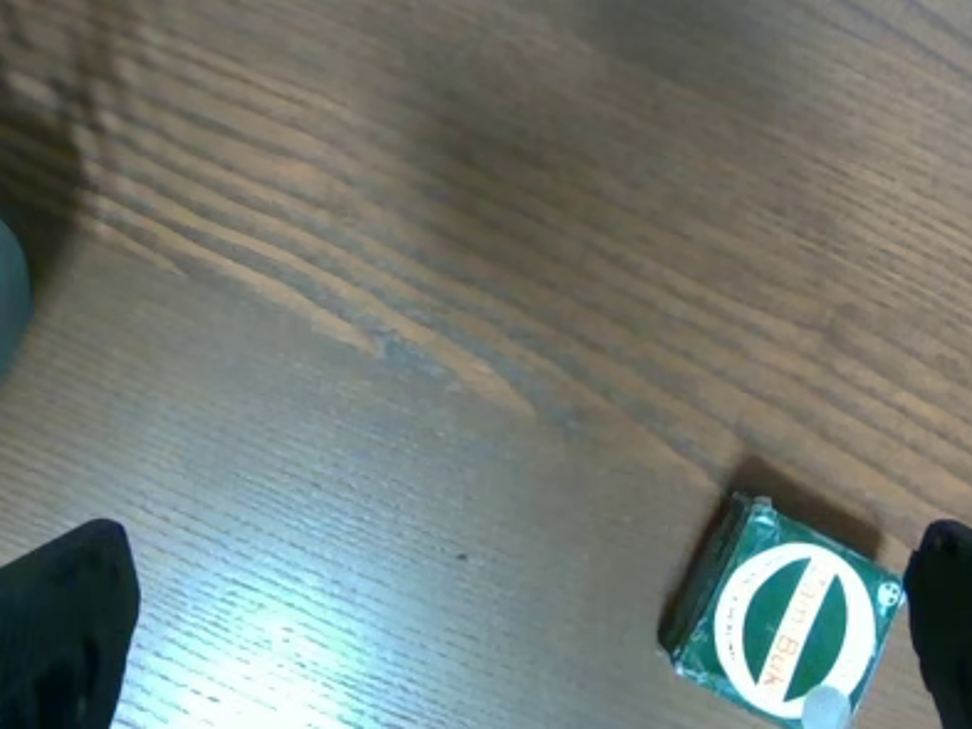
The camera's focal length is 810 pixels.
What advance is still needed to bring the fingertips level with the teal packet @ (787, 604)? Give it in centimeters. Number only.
12.3
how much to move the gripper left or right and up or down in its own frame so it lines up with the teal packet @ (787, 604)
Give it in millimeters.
92 right / 142 down
